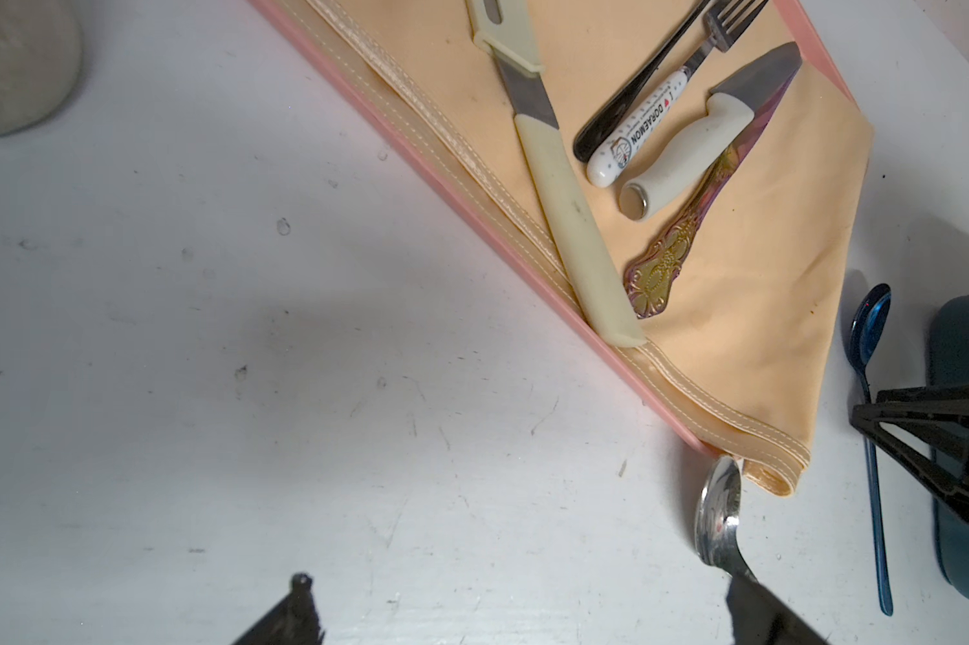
### Side offset from my fingertips to the spoon at pixel [874, 309]?
A. 240 mm to the left B. 240 mm to the right
B

### Compute the distance along the gripper's forward axis from the finger tips to the spoon at pixel [874, 309].
A. 87 mm B. 217 mm C. 137 mm
B

